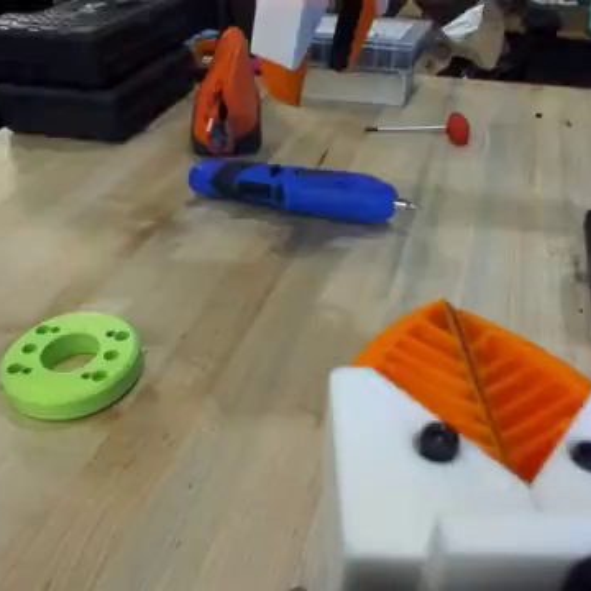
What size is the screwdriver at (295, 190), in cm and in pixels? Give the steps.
Physical span ≈ 22.0 cm
Endpoints: (188, 179), (412, 204)
Span in pixels = √((412 − 188)² + (204 − 179)²) = 225 px
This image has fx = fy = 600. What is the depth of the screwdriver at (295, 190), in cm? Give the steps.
Depth = focal length × physical span ÷ span in pixels = 600 × 22.0 ÷ 225 = 58.7 cm
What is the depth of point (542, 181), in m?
0.63
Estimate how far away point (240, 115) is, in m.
0.66
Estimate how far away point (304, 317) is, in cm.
45.4
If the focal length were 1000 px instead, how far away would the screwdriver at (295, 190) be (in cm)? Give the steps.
Depth = focal length × physical span ÷ span in pixels = 1000 × 22.0 ÷ 225 = 97.8 cm
